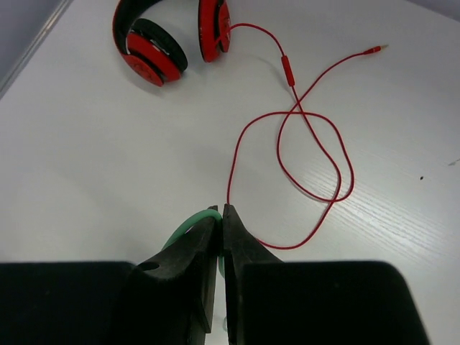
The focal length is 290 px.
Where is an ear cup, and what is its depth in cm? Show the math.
Location: (142, 26)
Opposite edges: (137, 21), (187, 64)
Apparent size = sqrt((187 - 137)^2 + (64 - 21)^2) = 66 px
True size ≈ 8.2 cm
Distance from the camera = focal length * true size / apparent size = 290 * 8.2 / 66 = 36.0 cm
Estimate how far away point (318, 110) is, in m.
0.397
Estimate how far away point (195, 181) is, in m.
0.402
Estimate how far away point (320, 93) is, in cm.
40.1
